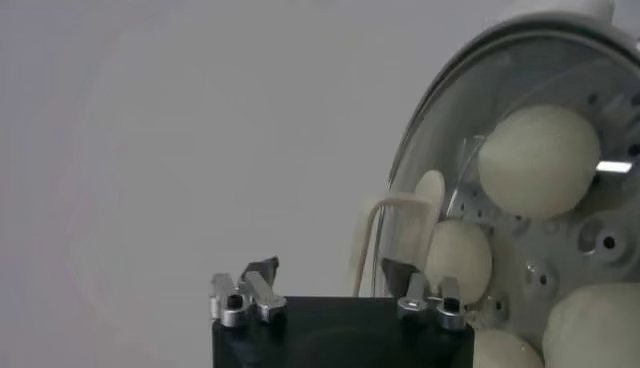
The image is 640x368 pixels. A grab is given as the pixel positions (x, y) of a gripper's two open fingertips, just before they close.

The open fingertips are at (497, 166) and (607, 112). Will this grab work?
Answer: Yes

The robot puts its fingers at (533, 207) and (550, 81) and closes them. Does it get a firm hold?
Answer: No

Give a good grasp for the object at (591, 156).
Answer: [[502, 212], [583, 103]]

